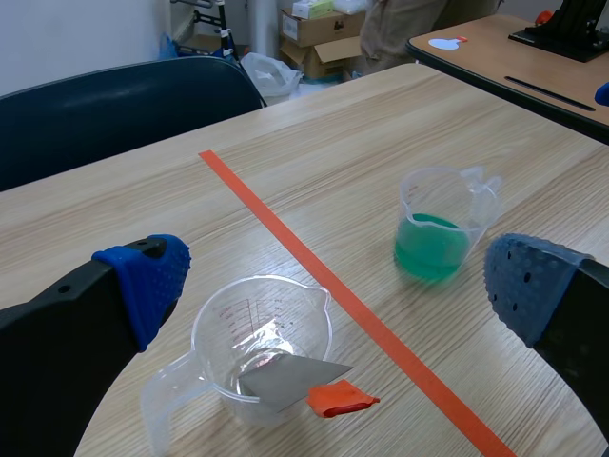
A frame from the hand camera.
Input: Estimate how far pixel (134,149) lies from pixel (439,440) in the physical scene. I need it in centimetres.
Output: 51.4 cm
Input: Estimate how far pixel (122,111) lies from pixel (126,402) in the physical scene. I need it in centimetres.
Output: 42.4 cm
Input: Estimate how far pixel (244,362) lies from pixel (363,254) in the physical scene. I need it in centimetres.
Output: 17.2 cm
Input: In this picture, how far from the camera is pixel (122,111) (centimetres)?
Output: 54.7 cm
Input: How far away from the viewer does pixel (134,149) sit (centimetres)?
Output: 53.5 cm
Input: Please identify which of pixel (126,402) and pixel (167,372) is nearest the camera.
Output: pixel (167,372)
